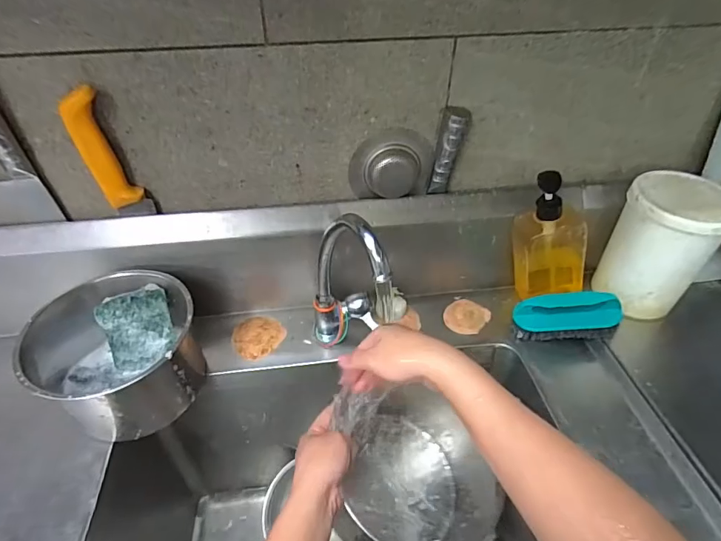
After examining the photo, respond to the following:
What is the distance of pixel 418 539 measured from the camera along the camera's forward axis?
52.5cm

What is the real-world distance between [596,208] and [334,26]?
0.422 m

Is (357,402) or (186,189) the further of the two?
(186,189)

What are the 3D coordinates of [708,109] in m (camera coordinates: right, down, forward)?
(0.453, -0.210, 0.565)

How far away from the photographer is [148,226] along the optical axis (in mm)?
547

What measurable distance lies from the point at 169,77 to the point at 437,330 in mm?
460

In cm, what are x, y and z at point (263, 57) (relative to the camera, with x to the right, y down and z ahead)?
(-10.1, -22.2, 44.5)

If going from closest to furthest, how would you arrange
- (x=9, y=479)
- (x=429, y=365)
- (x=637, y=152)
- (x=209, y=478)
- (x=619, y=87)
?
(x=429, y=365) → (x=9, y=479) → (x=619, y=87) → (x=637, y=152) → (x=209, y=478)

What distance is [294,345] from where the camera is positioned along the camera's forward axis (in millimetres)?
589

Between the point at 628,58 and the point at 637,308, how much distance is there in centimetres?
31.9

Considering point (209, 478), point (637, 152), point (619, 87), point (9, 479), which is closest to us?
point (9, 479)

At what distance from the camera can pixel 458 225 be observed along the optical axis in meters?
0.576

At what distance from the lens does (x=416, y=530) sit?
1.748 ft

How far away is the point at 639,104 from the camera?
1.825 ft

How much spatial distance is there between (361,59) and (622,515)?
45.2 centimetres

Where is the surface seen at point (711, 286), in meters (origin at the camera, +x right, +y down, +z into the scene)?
(0.522, 0.024, 0.648)

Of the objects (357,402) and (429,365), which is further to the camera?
(357,402)

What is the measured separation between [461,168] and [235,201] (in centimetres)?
29.8

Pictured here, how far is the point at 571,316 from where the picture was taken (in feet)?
1.915

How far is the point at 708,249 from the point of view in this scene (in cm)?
51.3

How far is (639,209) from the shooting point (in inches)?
21.04

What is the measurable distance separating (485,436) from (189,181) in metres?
0.432

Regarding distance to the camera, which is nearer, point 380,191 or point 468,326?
point 380,191
